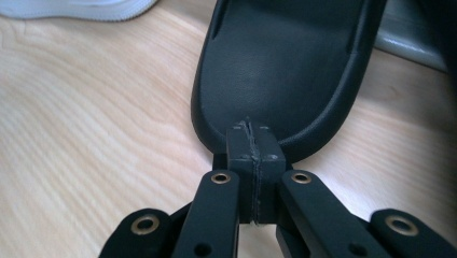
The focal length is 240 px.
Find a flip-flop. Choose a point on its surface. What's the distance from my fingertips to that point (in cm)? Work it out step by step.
Where the fingertips would meet: pixel (246, 142), depth ~ 11.2 cm
Flip-flop: pixel (286, 52), depth ~ 12.3 cm
Ahead = object depth - fingertip depth = 12.3 - 11.2 = 1.1 cm
Right of the fingertips ~ 2.2 cm
Down from the fingertips ~ -4.7 cm
Straight-line distance = sqrt(ahead**2 + right**2 + down**2) = sqrt(1.1**2 + 2.2**2 + (-4.7)**2) = 5.3 cm
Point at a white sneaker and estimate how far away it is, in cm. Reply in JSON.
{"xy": [116, 14], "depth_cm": 21.6}
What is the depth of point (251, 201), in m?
0.081
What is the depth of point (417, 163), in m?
0.115
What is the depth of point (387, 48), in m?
0.148
